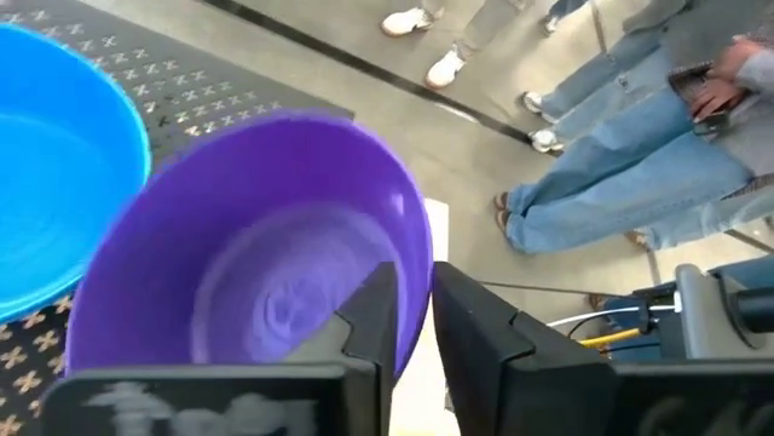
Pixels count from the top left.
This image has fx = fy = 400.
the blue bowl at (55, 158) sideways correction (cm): 16 to the left
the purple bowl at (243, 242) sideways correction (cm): 6 to the left
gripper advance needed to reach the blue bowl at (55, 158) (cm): 8
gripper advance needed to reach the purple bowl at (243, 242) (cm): 4
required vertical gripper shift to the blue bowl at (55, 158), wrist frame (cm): 2 up
